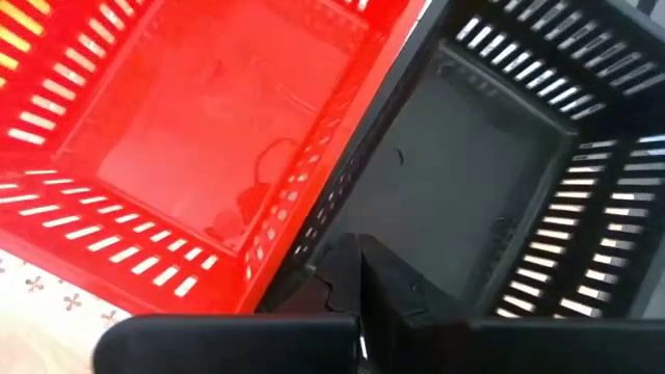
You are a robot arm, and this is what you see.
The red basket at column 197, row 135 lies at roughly 143 mm from the camera.
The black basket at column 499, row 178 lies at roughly 169 mm from the camera.
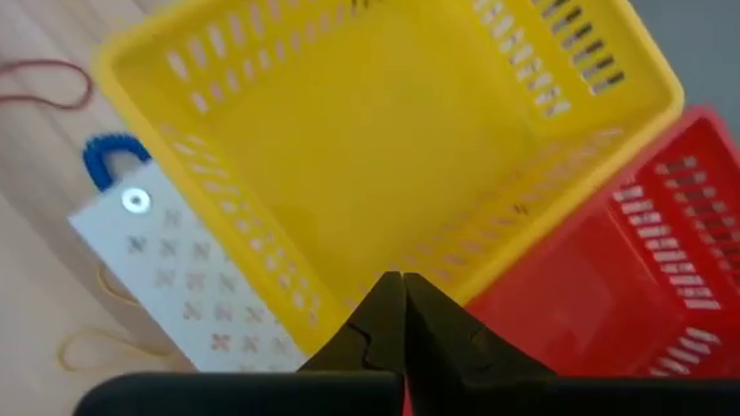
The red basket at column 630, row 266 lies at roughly 200 mm from the camera.
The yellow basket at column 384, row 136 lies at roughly 177 mm from the camera.
